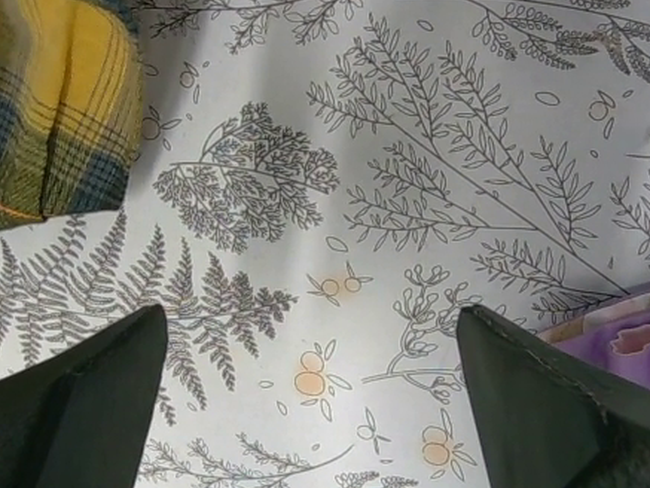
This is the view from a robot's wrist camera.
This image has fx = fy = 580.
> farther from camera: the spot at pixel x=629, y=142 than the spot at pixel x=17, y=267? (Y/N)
N.
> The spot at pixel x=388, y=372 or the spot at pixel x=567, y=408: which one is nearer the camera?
The spot at pixel x=567, y=408.
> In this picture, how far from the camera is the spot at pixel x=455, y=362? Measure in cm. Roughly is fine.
22 cm.
